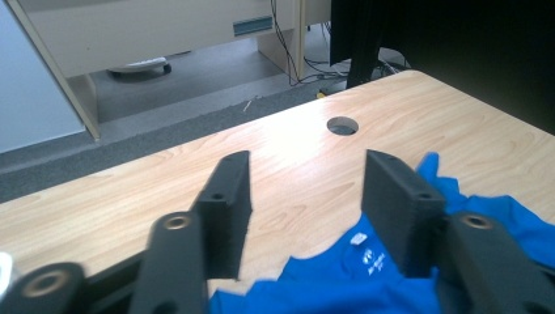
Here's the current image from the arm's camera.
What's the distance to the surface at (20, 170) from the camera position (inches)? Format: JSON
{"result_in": 47.0}
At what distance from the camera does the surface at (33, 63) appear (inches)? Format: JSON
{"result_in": 41.8}
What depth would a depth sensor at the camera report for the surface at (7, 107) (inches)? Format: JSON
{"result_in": 43.7}
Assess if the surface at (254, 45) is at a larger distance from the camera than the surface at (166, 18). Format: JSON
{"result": true}
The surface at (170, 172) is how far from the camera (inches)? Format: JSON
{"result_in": 15.0}
